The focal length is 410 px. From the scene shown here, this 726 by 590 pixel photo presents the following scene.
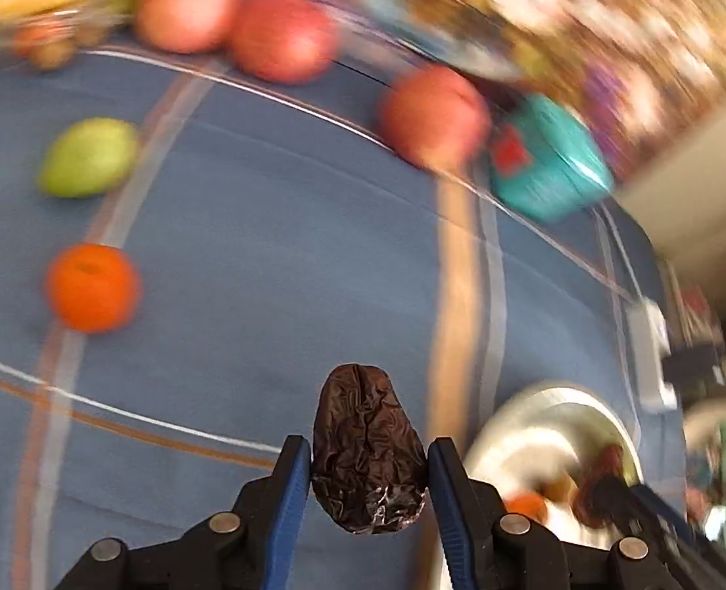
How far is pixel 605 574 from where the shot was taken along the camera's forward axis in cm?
5.6

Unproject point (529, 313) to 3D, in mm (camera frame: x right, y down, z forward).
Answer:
(125, 12, 288)

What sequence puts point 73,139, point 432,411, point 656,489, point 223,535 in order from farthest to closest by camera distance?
point 656,489 → point 432,411 → point 73,139 → point 223,535

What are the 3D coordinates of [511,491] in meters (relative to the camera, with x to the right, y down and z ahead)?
(0.099, 0.127, 0.231)

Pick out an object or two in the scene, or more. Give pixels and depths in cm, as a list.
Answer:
- blue checked cloth (239, 245): 20.7 cm
- dark wrinkled date (367, 442): 11.3 cm
- orange (93, 288): 14.0 cm
- green fruit (88, 158): 15.8 cm

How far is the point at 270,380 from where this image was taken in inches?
7.47

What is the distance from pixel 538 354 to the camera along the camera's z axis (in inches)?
10.91

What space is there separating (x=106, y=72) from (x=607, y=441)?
0.465 m

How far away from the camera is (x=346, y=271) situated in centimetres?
23.0

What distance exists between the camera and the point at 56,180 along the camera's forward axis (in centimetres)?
15.4

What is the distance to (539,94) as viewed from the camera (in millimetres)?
323

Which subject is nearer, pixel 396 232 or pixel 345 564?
pixel 345 564

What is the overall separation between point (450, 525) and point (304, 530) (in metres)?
0.116

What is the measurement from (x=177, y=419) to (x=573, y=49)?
1.332 feet

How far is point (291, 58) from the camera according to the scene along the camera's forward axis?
0.246m

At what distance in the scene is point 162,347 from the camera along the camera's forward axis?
0.172 m

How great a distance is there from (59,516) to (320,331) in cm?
16.1

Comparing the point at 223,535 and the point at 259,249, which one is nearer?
the point at 223,535
